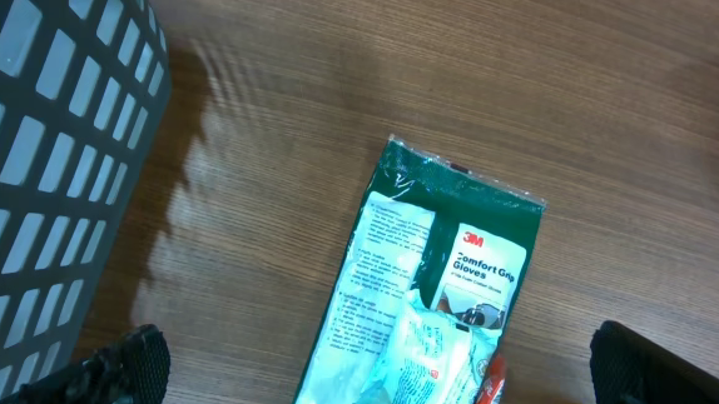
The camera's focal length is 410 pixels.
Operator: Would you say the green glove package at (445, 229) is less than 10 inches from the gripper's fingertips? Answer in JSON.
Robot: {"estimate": true}
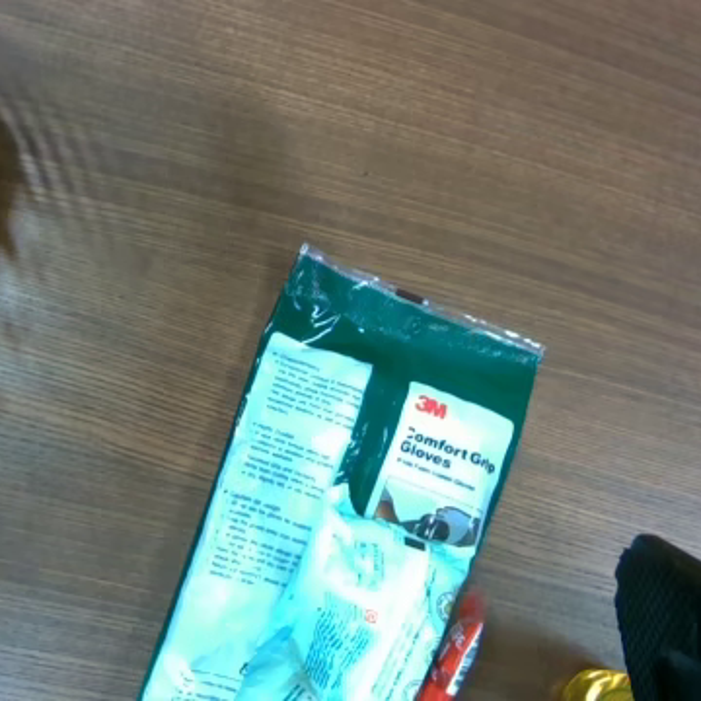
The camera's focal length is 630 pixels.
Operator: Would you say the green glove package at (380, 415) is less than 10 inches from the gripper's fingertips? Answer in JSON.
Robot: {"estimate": true}
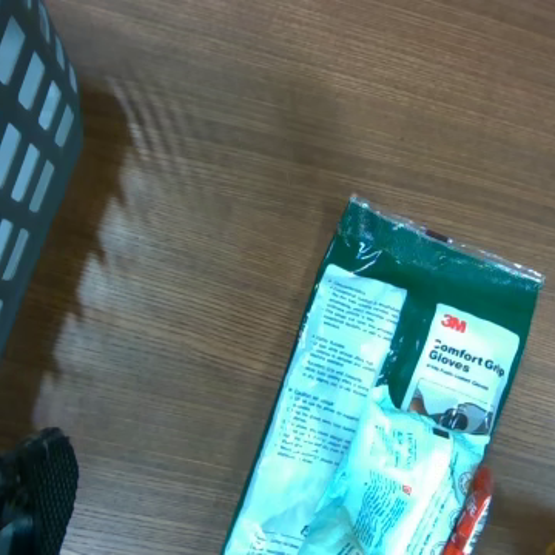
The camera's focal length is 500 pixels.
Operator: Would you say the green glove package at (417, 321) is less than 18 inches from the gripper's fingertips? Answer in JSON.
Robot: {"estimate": true}
